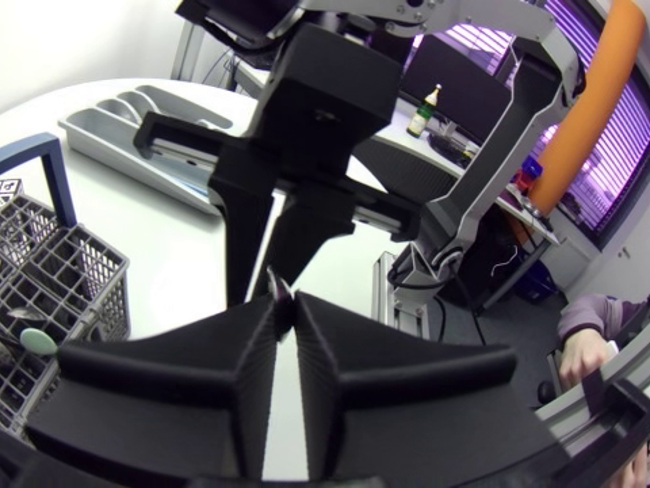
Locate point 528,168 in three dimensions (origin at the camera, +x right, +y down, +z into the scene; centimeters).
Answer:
(142.7, -47.6, 173.8)

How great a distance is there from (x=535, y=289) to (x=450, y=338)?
1.31 meters

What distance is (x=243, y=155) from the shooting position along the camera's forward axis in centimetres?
13.0

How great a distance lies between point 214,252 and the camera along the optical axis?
15.72 inches

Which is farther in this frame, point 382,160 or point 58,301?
point 382,160

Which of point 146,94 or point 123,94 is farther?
point 146,94

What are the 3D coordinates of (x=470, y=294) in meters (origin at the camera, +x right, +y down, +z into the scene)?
(0.936, 0.333, 1.796)

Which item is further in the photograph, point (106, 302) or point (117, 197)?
point (117, 197)

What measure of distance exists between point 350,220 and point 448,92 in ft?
5.66

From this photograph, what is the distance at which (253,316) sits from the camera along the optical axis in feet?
0.24

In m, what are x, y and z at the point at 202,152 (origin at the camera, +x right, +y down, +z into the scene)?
(-0.059, -0.044, 0.136)

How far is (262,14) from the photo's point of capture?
4.99 inches

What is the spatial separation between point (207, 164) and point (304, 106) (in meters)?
0.06

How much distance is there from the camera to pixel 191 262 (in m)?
0.37

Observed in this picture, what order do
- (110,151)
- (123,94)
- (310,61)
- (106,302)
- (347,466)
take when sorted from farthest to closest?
1. (123,94)
2. (110,151)
3. (106,302)
4. (310,61)
5. (347,466)

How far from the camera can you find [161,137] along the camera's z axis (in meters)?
0.13

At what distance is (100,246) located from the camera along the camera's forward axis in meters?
0.19

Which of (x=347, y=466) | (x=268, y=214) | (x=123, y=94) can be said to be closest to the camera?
(x=347, y=466)

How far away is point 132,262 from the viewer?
1.068ft

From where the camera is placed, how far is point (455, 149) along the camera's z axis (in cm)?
153.1

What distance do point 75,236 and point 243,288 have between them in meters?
0.18

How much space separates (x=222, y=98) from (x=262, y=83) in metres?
0.34

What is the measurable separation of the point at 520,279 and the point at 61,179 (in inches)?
108.30
